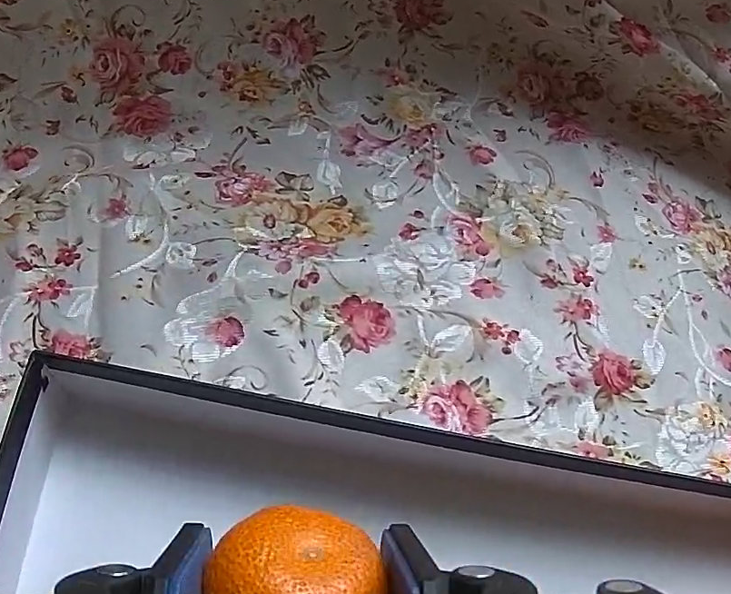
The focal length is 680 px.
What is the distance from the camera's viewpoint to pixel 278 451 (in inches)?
9.50

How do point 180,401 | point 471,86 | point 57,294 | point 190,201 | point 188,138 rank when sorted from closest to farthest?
point 180,401, point 57,294, point 190,201, point 188,138, point 471,86

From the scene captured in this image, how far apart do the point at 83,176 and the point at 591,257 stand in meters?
0.242

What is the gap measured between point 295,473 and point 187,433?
43mm

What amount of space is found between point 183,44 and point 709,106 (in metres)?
0.274

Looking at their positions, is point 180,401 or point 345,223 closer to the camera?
point 180,401

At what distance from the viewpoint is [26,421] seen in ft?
0.680

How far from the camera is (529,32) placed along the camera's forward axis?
343mm

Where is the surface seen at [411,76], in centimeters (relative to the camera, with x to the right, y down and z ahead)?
(2.6, -11.7, 34.5)

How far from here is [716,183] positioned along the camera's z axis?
353 mm

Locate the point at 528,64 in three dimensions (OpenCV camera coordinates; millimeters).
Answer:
(91, -130, 354)

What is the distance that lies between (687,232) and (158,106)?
0.277m

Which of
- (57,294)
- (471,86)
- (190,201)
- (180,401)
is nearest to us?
(180,401)

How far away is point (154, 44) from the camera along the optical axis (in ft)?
1.010

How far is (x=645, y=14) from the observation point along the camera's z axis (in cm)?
31.2

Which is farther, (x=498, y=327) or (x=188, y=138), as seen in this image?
(x=188, y=138)

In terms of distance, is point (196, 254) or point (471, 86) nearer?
point (196, 254)

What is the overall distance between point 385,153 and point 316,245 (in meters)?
0.069

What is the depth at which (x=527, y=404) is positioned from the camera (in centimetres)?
26.9

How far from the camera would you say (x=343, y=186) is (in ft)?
1.038

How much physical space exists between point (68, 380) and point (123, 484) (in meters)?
0.044

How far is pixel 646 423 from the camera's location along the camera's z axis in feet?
0.891

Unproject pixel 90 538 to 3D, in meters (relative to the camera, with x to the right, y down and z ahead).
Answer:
(-0.098, 0.085, 0.218)
